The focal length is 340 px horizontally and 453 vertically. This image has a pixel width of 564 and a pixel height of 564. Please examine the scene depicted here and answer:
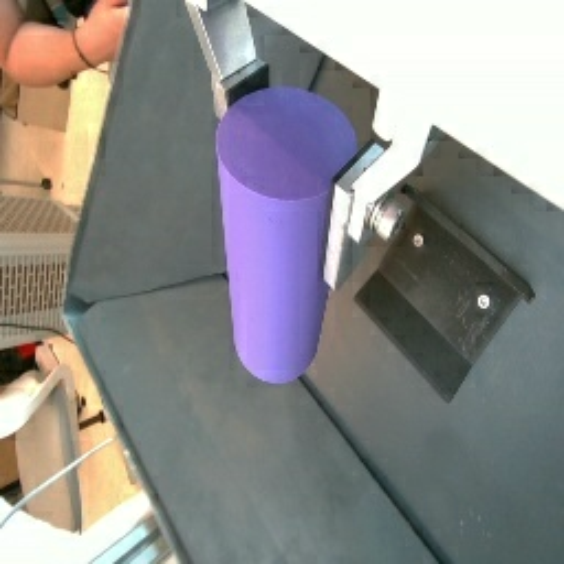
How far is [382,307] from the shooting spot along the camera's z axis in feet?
1.192

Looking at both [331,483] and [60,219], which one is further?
[60,219]

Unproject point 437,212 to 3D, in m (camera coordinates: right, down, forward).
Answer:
(0.142, -0.046, 0.301)

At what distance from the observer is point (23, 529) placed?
0.420 m

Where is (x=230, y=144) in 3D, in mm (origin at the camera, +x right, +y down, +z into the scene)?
(-15, -34, 114)

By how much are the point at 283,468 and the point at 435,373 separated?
0.191m

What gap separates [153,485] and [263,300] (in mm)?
365

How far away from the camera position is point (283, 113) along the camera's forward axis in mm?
122

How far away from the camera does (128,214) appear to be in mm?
469

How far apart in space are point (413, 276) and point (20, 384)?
56.87 inches

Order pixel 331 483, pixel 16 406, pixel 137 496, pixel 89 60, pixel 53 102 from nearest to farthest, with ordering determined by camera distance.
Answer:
pixel 331 483
pixel 137 496
pixel 89 60
pixel 16 406
pixel 53 102

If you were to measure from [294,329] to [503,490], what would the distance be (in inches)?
12.52

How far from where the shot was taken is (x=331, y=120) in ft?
0.398

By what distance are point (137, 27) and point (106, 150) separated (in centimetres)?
11.9

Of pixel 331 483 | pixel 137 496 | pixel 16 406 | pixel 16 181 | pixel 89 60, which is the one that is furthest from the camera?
pixel 16 181

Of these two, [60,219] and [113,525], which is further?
[60,219]

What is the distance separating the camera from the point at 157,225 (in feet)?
1.562

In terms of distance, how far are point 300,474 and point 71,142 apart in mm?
2258

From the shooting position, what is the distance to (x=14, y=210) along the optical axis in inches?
58.98

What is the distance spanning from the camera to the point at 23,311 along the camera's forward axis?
142.7cm

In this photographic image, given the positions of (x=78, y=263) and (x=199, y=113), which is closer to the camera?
(x=199, y=113)

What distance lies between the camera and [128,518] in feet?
1.439

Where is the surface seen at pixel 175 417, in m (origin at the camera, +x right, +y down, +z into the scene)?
(-0.128, 0.130, 0.438)
